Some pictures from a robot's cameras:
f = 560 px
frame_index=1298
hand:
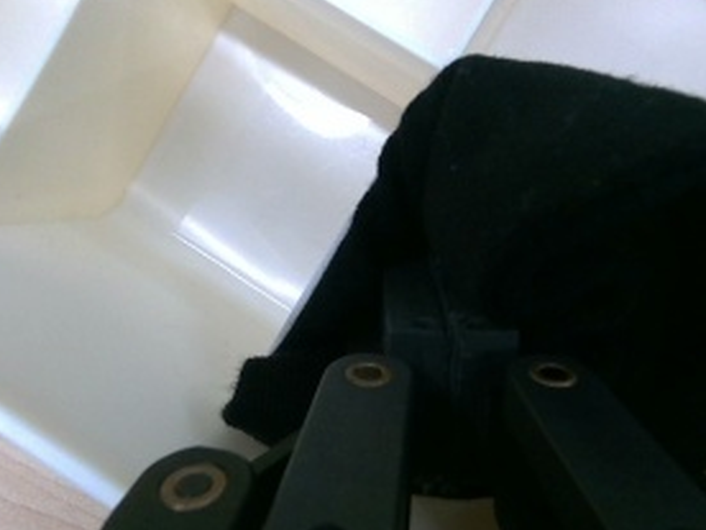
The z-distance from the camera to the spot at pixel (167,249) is 137 millimeters.
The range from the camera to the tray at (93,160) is 121 millimeters.
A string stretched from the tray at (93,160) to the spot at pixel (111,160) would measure 6 millimeters.
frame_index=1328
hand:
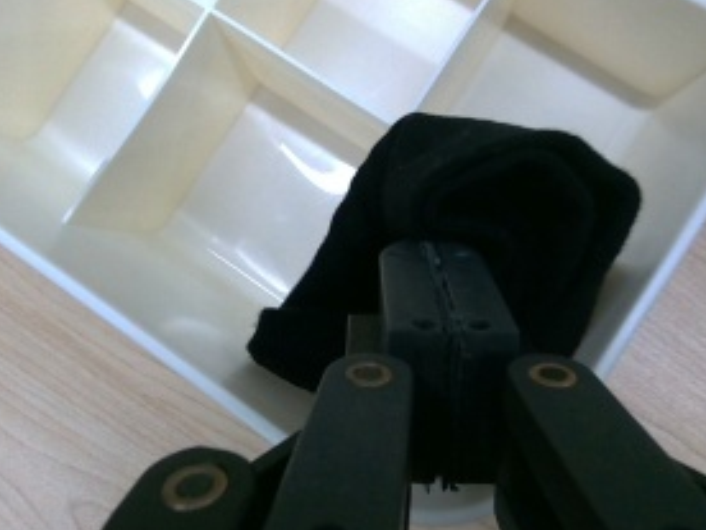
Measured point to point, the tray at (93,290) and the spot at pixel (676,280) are 162 millimeters apart.
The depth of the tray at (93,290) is 108 millimeters.
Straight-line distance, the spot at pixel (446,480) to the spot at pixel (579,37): 138 millimeters.
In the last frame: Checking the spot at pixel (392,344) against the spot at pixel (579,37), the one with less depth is the spot at pixel (392,344).
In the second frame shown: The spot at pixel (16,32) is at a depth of 166 millimeters.
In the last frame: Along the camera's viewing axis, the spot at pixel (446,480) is 83 millimeters out.
